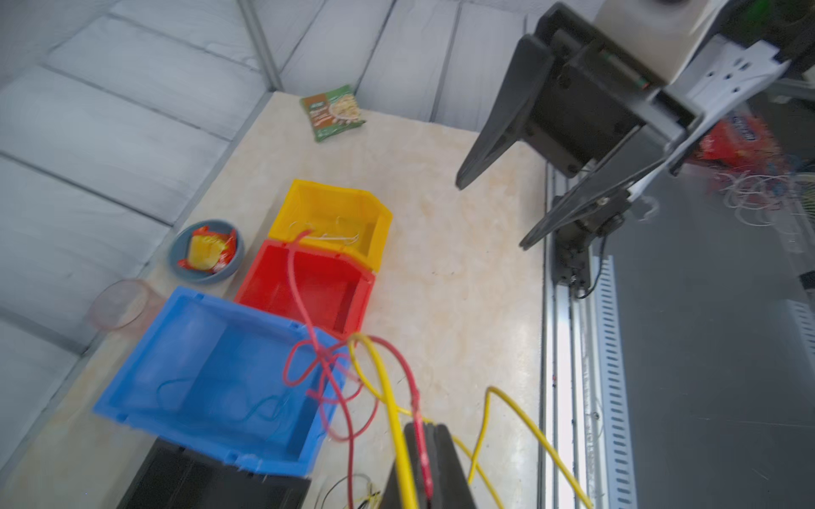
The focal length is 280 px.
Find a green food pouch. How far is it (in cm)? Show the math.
Location: (332, 108)
Opposite edges: (310, 120), (356, 102)
Span in pixels = sqrt((356 - 310)**2 + (120 - 102)**2) = 49 px
Physical span ~ 11.9 cm
Depth = focal length * physical span / span in pixels = 280 * 11.9 / 49 = 68.0 cm
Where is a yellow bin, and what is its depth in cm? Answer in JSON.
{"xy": [346, 218], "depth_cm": 56.1}
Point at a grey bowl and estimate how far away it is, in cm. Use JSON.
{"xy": [196, 276], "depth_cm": 47.8}
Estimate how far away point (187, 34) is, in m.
0.53
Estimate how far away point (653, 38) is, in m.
0.13
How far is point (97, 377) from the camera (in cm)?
42.9
